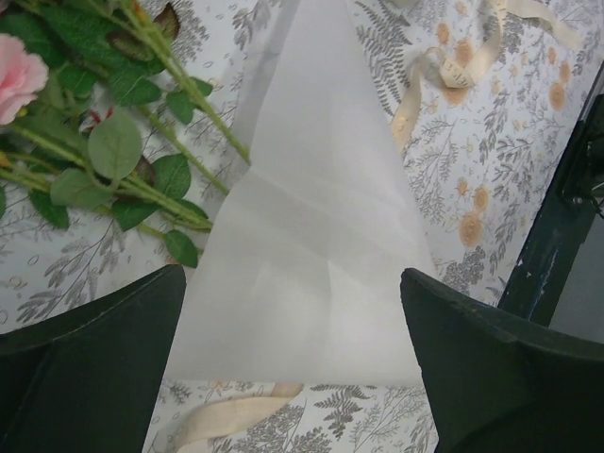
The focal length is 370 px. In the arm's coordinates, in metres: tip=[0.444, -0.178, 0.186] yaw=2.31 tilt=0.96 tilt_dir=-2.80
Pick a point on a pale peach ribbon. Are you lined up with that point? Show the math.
Pale peach ribbon: pixel (227, 417)
Spot straight below the gripper: (215, 254)
Gap right in the picture ≈ 0.025 m
Gap up in the picture ≈ -0.140 m
Picture right, in the arm's axes = (cos(yaw), sin(yaw)) = (cos(2.31), sin(2.31)) = (-0.674, 0.739)
Picture up, in the arm's axes = (-sin(yaw), cos(yaw)) = (-0.739, -0.674)
Move = gap right · picture right + gap up · picture up = 0.025 · (-0.674, 0.739) + (-0.140) · (-0.739, -0.674) = (0.087, 0.113) m
Target = tip + move = (0.444, -0.178) + (0.087, 0.113) = (0.531, -0.065) m
Distance to move = √(0.087² + 0.113²) = 0.143 m
Lined up (within 0.02 m)? 0.143 ≥ 0.02, so no
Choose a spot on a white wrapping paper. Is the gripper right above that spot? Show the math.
White wrapping paper: pixel (293, 301)
Spot straight below the gripper: (215, 254)
Gap right in the picture ≈ 0.052 m
Gap up in the picture ≈ -0.034 m
Picture right, in the arm's axes = (cos(yaw), sin(yaw)) = (cos(2.31), sin(2.31)) = (-0.674, 0.739)
Picture up, in the arm's axes = (-sin(yaw), cos(yaw)) = (-0.739, -0.674)
Move = gap right · picture right + gap up · picture up = 0.052 · (-0.674, 0.739) + (-0.034) · (-0.739, -0.674) = (-0.010, 0.061) m
Target = tip + move = (0.444, -0.178) + (-0.010, 0.061) = (0.434, -0.117) m
Distance to move = √((-0.010)² + 0.061²) = 0.062 m
Lined up (within 0.02 m)? 0.062 ≥ 0.02, so no
